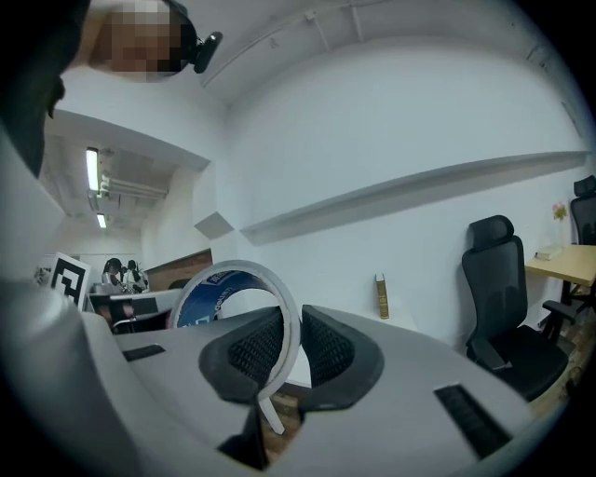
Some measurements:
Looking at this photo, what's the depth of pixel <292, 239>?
About 1.046 m
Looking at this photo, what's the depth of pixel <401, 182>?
About 0.681 m
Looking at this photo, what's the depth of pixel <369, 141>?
About 0.698 m
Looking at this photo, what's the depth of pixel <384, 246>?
About 0.782 m
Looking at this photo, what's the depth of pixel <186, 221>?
About 1.602 m
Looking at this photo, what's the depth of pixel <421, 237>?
About 0.686 m
